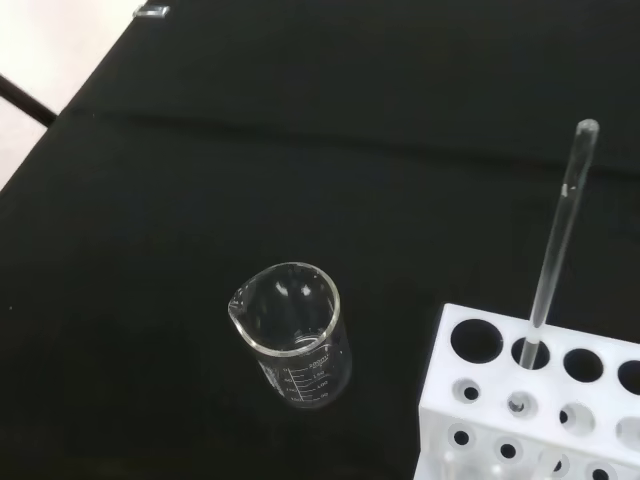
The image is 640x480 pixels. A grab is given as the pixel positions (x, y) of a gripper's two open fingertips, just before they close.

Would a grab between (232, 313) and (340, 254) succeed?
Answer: No

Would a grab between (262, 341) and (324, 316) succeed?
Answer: No

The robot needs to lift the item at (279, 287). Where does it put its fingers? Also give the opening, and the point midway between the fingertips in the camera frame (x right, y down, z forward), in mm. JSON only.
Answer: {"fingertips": [[229, 354], [355, 304]], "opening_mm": 90, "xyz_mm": [-20, 59, 408]}

